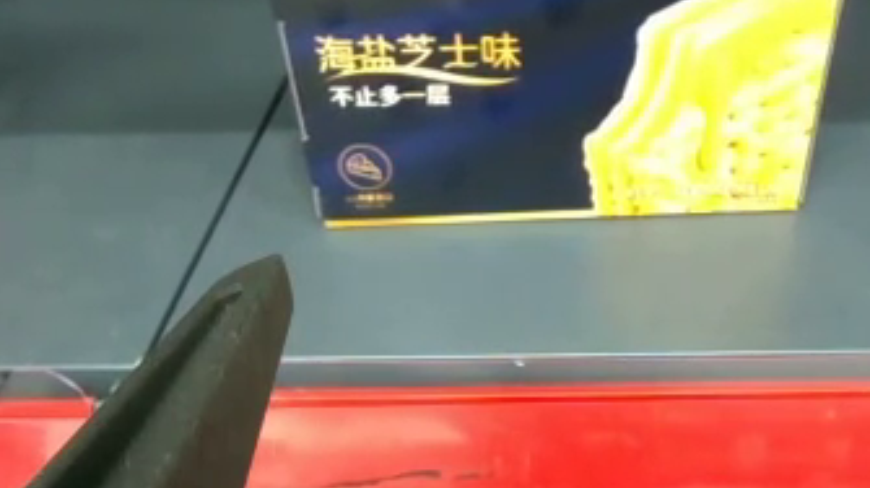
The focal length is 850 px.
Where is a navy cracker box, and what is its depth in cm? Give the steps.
Position in the image: (554, 40)
Endpoints: (281, 45), (837, 25)
Apparent size = sqrt((837 - 281)^2 + (45 - 25)^2) = 556 px
Actual size ≈ 18.6 cm
Distance from the camera = focal length * actual size / apparent size = 850 * 18.6 / 556 = 28.4 cm
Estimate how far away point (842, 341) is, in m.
0.261
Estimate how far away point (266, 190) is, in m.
0.329
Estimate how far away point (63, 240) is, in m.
0.304
